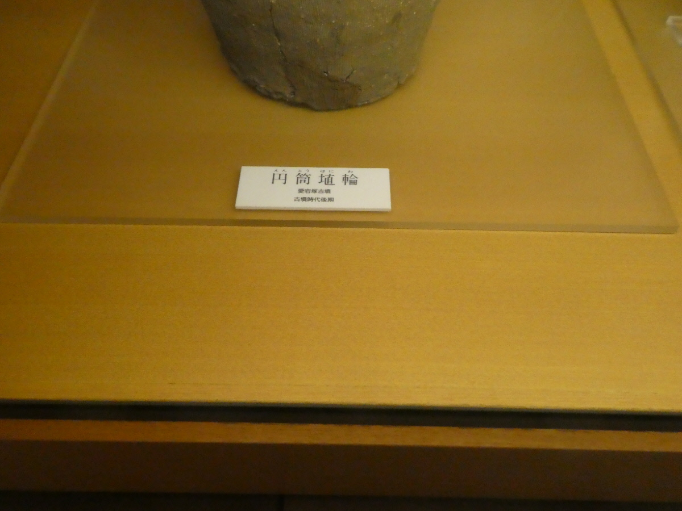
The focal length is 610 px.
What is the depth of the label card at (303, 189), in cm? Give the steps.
Endpoints: (238, 188), (390, 190)
Real span ≈ 14.6 cm
Apparent span = √((390 − 238)² + (190 − 188)²) = 152 px
Depth = focal length × real span ÷ apparent span = 610 × 14.6 ÷ 152 = 58.6 cm
